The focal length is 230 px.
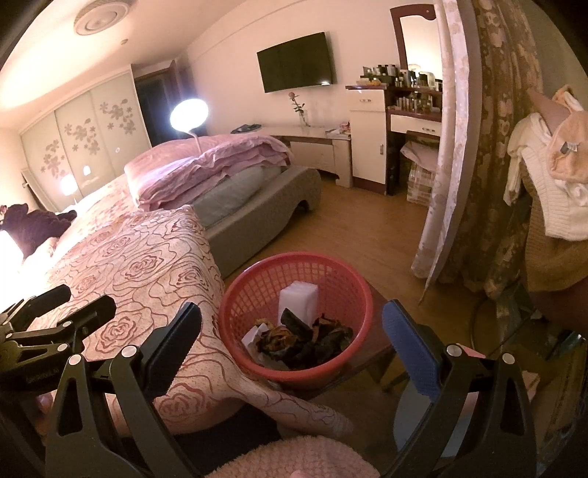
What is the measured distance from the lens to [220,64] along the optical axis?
235.6 centimetres

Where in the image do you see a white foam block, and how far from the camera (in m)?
(298,300), 0.334 m

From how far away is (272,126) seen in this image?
2.415m

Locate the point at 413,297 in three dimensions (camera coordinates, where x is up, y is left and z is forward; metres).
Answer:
(-0.234, -0.518, 0.846)

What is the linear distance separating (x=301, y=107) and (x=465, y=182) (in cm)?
175.4

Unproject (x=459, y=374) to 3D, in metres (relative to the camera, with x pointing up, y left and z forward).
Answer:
(-0.044, -0.055, 0.049)

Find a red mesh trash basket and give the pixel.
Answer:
(333,274)

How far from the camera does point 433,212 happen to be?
667mm

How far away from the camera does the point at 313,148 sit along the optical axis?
173.3cm

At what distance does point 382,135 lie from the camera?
128.5 centimetres

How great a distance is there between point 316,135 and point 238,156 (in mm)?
904

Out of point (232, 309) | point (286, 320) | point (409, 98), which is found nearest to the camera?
point (286, 320)

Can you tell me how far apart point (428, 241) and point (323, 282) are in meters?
0.602

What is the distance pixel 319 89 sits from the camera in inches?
70.16

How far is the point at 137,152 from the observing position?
9.658 feet

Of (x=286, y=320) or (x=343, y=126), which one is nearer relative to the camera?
(x=286, y=320)

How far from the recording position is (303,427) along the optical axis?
222 millimetres

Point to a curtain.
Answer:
[489,147]

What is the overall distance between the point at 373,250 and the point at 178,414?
1.115 m

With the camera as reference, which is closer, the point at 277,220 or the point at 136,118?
the point at 277,220
